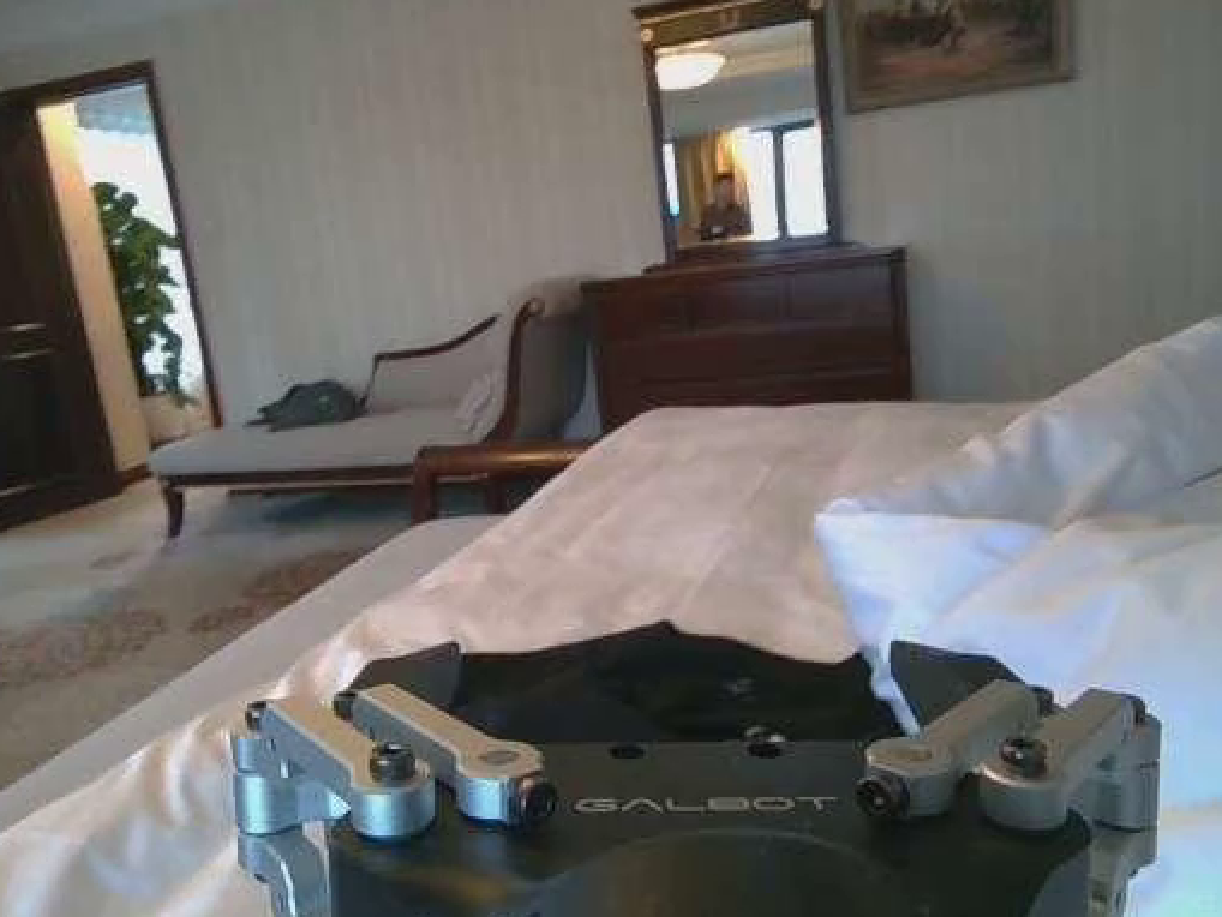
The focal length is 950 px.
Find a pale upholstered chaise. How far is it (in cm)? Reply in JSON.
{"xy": [507, 382], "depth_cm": 322.8}
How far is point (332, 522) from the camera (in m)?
3.71
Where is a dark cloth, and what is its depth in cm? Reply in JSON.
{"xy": [647, 685], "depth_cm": 75.1}
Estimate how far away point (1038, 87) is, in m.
3.19
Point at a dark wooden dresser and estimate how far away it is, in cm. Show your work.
Position in the image: (795, 325)
Endpoints: (597, 350), (905, 319)
Size in pixels = √((905 − 597)² + (350 − 319)²) = 310 px
Real size ≈ 105.6 cm
Distance = focal length × real size ÷ size in pixels = 950 × 105.6 ÷ 310 = 323.6 cm
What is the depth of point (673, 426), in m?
1.81
